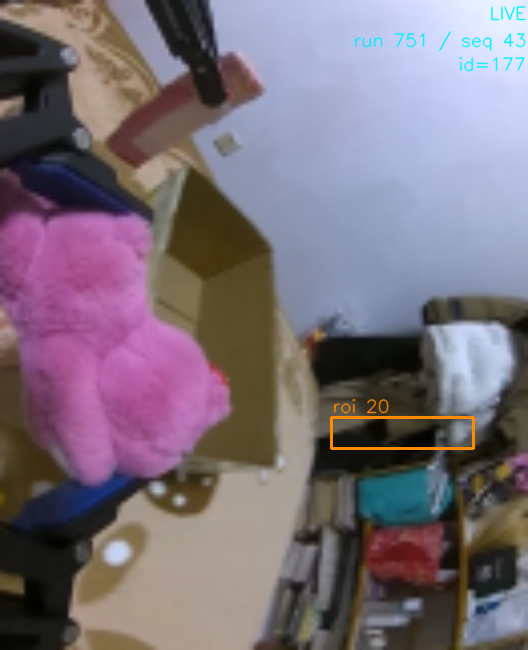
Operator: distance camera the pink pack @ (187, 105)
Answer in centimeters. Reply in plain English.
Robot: The pink pack @ (187, 105) sits about 20.7 cm away.
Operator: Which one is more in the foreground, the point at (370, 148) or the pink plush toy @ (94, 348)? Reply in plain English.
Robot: The pink plush toy @ (94, 348).
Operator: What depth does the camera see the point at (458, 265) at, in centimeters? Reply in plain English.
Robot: I'd say 118.0 cm.
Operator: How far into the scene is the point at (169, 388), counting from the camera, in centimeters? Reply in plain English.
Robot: The camera is 8.8 cm from the point at (169, 388).
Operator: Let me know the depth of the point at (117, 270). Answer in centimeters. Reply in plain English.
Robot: 8.2 cm or so.
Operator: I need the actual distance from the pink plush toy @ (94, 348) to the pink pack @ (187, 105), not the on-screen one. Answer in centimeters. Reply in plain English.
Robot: They're about 22.0 cm apart.
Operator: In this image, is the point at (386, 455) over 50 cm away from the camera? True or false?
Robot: true
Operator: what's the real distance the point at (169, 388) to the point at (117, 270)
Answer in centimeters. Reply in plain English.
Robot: Just about 3.6 cm.
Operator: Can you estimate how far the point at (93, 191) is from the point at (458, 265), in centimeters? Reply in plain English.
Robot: It comes to 142.2 cm.
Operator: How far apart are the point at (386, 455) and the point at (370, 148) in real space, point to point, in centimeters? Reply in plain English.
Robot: 119.7 cm or so.
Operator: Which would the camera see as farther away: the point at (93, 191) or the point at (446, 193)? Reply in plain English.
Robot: The point at (446, 193) lies farther out.
